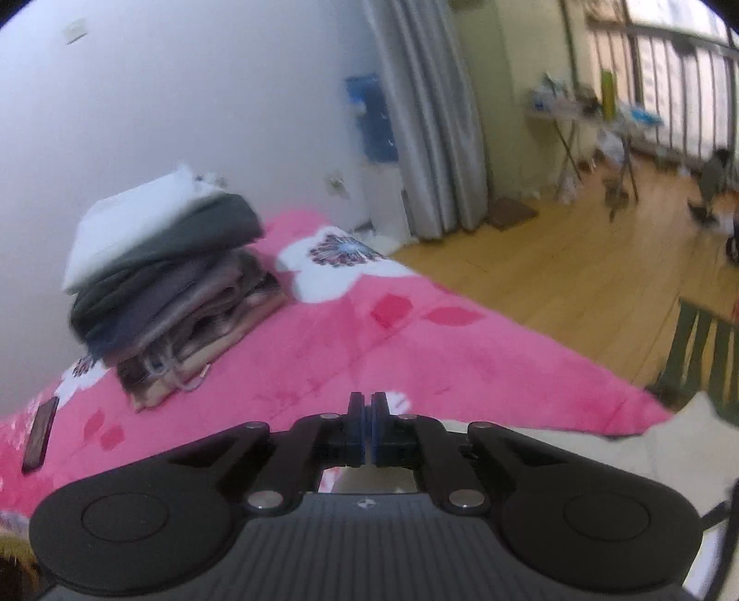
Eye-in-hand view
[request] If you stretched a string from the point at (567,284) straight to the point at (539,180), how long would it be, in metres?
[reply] That's roughly 0.707 metres.
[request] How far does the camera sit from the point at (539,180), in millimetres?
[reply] About 1399 millimetres from the camera.
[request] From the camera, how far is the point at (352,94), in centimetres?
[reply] Its depth is about 106.3 centimetres.
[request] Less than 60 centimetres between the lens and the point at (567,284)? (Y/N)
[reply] N.
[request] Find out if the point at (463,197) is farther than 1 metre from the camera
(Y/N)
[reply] Y.
